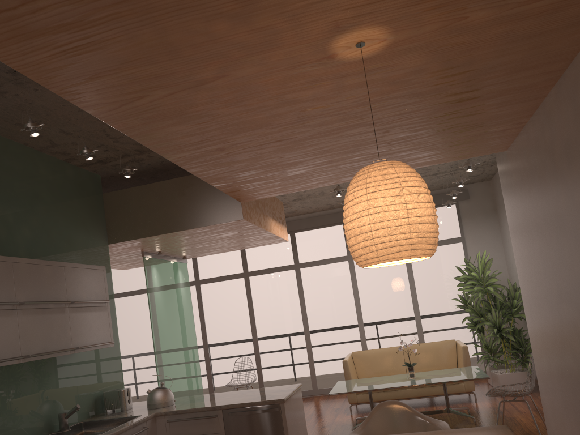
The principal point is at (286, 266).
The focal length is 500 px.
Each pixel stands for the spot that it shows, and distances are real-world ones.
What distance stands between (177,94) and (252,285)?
7.22 m

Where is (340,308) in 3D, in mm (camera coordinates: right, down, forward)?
(996, 796, 9272)

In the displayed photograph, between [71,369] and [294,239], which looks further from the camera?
[294,239]

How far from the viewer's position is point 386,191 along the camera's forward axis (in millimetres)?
2066

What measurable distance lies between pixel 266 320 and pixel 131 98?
730 centimetres

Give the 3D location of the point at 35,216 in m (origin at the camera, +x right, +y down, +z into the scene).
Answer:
(-2.21, -0.44, 4.41)

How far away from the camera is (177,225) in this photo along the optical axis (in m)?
5.30

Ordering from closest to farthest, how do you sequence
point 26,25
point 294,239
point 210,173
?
point 26,25
point 210,173
point 294,239

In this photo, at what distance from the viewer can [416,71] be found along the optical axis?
8.81 feet

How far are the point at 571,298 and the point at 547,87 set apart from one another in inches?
57.1

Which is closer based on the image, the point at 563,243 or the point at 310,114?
the point at 310,114

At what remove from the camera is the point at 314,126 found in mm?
3279

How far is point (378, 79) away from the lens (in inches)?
107

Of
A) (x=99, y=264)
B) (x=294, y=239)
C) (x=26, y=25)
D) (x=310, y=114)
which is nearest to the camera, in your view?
(x=26, y=25)

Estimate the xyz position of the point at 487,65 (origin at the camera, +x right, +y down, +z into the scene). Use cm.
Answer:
(111, -110, 275)

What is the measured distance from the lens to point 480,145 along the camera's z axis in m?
4.32

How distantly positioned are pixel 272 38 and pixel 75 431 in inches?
149

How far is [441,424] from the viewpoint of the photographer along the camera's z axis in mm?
3412

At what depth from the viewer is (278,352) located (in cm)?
948

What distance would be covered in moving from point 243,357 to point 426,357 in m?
3.58

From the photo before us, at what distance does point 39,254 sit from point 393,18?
357 centimetres

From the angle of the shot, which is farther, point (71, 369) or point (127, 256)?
point (127, 256)

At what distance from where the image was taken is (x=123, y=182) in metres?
5.88
